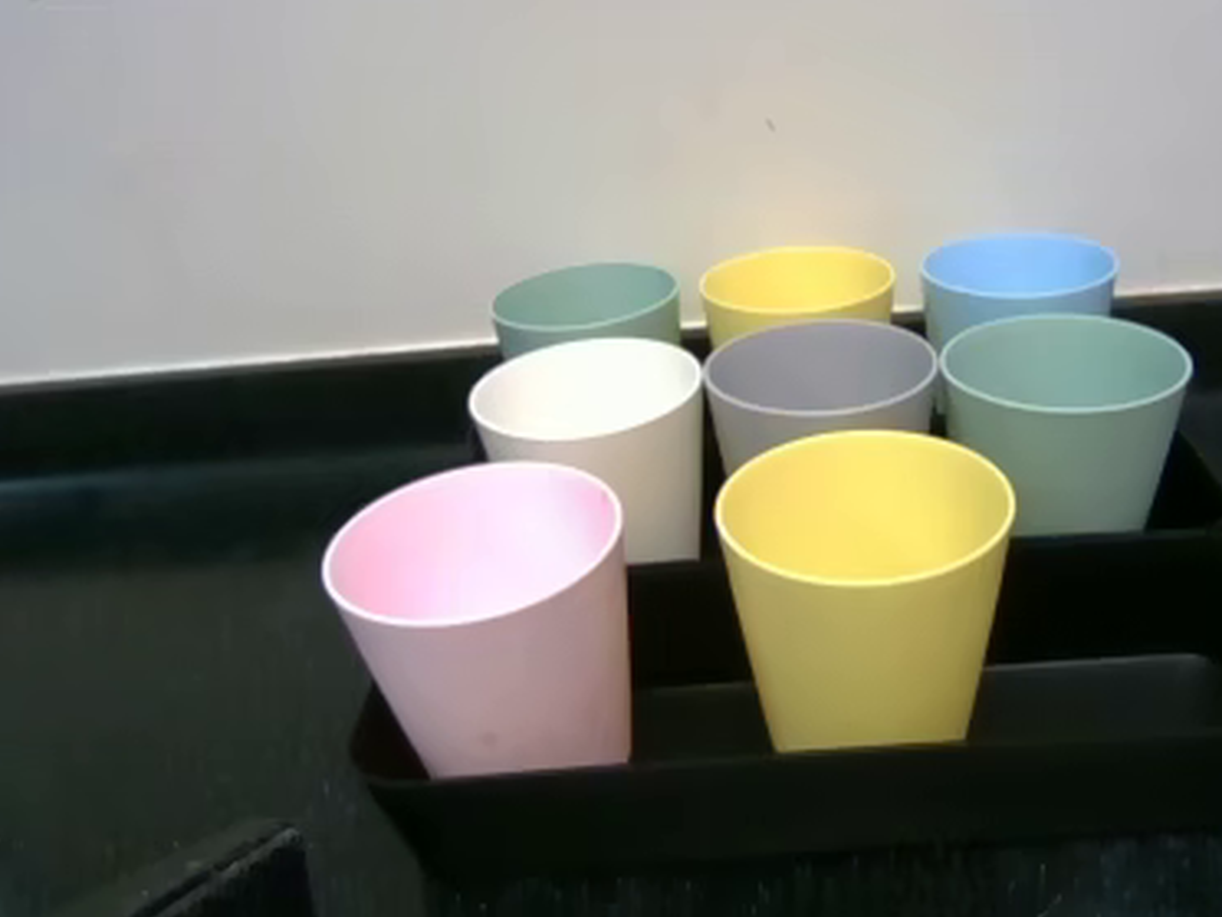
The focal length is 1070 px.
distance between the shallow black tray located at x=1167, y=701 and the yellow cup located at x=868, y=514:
5in
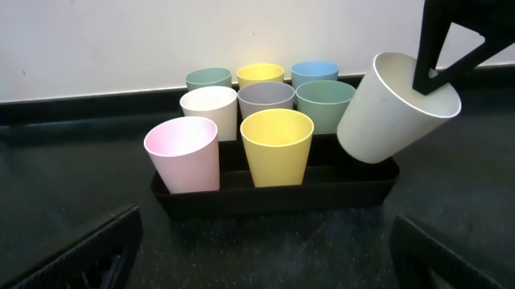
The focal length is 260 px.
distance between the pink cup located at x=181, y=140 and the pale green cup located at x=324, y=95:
9in
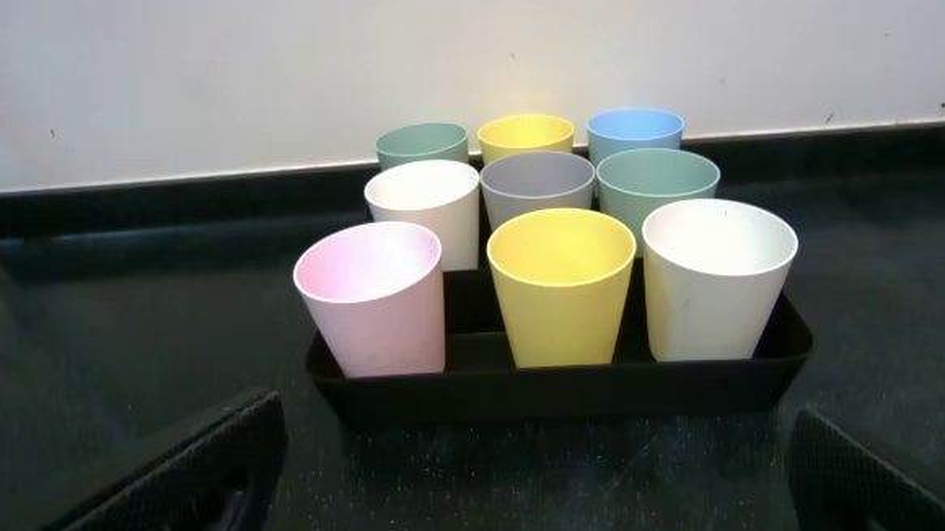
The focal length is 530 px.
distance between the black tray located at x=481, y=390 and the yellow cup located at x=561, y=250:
4in
